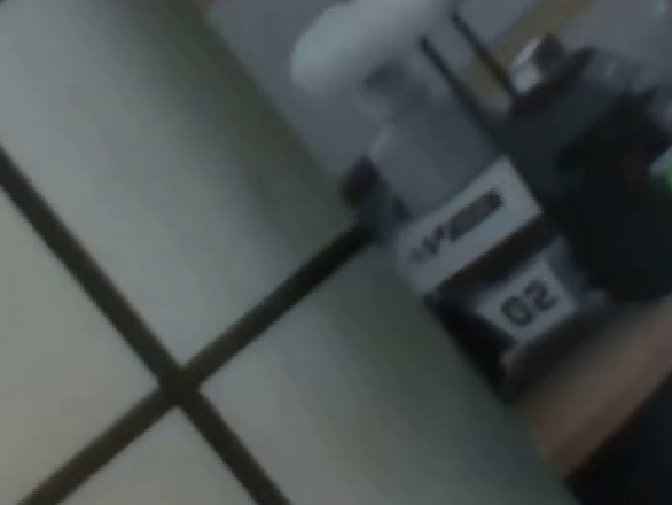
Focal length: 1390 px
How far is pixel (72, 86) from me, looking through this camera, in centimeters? Approx. 13.6 cm.
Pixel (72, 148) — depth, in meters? Approx. 0.135 m.
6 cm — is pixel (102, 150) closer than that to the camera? No.
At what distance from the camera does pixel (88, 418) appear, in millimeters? Approx. 130 mm.
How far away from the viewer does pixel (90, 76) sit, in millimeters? Approx. 137 mm.
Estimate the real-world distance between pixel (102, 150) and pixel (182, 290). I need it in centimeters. Approx. 1.6 cm.
